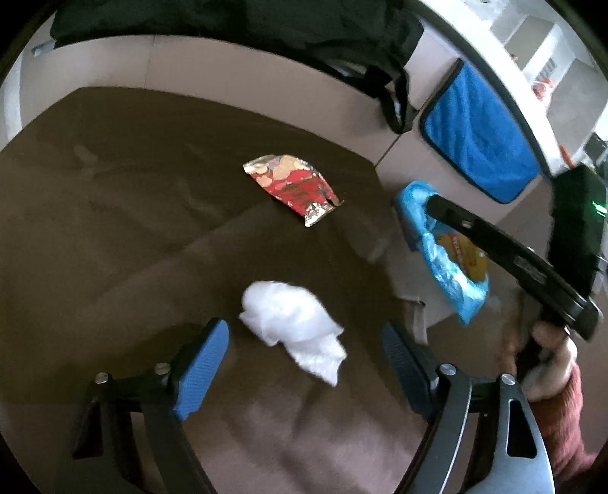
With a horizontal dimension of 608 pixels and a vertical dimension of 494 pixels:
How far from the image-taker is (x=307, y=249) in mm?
201

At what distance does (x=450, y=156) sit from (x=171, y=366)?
1.461ft

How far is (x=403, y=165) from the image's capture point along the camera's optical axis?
36.3 centimetres

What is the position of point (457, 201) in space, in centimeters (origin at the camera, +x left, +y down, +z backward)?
(-33.0, -12.0, -41.5)

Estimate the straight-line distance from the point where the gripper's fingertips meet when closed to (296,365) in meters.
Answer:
0.039

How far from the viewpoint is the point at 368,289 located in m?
0.207

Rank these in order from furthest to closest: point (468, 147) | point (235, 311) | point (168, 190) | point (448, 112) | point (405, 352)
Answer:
1. point (468, 147)
2. point (448, 112)
3. point (168, 190)
4. point (235, 311)
5. point (405, 352)

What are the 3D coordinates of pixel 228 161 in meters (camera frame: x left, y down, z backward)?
(0.078, -0.099, -0.219)

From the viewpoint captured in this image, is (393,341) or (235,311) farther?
(235,311)

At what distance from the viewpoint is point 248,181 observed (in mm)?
215

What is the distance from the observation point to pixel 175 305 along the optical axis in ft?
0.421

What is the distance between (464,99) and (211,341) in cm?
41.9

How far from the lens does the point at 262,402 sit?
120mm

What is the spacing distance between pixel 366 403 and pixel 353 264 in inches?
4.89

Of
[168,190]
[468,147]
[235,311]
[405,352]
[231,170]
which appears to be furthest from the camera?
[468,147]

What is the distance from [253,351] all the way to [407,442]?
0.509 ft

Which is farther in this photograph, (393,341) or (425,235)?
(425,235)

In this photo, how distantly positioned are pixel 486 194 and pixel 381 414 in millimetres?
477

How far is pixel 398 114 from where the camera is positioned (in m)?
0.268

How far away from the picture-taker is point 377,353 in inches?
6.86

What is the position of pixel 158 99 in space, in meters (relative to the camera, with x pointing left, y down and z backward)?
(0.215, -0.232, -0.234)

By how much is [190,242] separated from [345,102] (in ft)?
0.942

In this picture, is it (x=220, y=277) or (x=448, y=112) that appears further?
(x=448, y=112)

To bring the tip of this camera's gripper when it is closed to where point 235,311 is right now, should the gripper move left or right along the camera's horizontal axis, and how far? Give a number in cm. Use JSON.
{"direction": "left", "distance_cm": 4.5}

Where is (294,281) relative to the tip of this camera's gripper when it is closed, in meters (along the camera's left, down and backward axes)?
(0.007, -0.017, -0.047)

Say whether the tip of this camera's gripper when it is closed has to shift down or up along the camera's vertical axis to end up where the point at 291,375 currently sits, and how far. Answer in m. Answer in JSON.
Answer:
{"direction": "down", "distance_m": 0.042}

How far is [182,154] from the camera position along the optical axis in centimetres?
19.6
